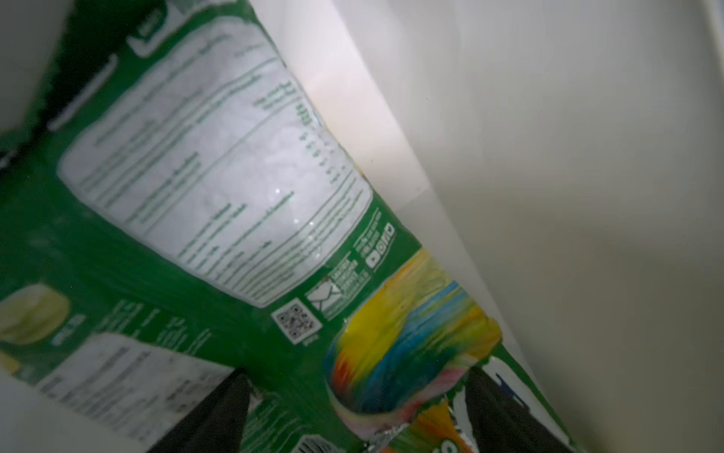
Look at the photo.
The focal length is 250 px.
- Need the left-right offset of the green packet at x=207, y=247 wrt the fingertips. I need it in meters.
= 0.040 to the left
